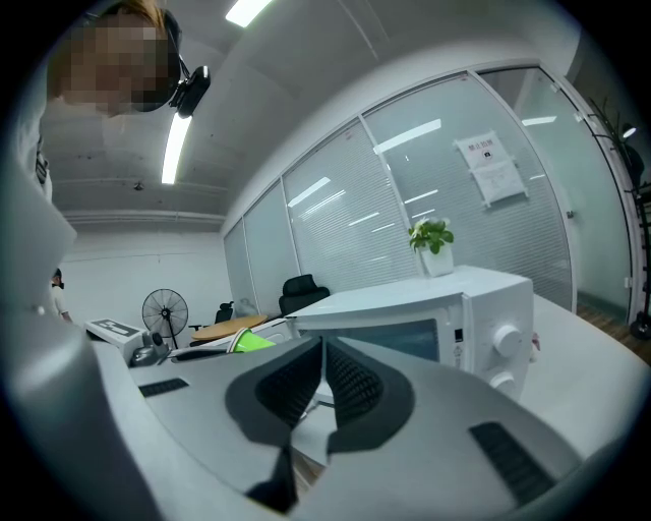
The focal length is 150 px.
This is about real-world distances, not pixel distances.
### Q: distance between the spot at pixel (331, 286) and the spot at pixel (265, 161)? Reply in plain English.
The segment joining the spot at pixel (331, 286) and the spot at pixel (265, 161) has a length of 1.95 m.

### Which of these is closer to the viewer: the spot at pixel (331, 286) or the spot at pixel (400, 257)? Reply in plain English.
From the camera's viewpoint, the closer of the spot at pixel (331, 286) and the spot at pixel (400, 257) is the spot at pixel (400, 257).

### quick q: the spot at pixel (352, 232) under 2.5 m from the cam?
yes

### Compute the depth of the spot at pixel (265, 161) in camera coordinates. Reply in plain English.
Measured from the camera, the spot at pixel (265, 161) is 1.86 m away.

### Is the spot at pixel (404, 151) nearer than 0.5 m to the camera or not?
no

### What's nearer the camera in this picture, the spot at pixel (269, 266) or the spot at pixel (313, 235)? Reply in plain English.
Of the spot at pixel (269, 266) and the spot at pixel (313, 235), the shallower in depth is the spot at pixel (313, 235).

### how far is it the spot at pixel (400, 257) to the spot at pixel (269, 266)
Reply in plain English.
The straight-line distance between the spot at pixel (400, 257) and the spot at pixel (269, 266) is 1.56 m.

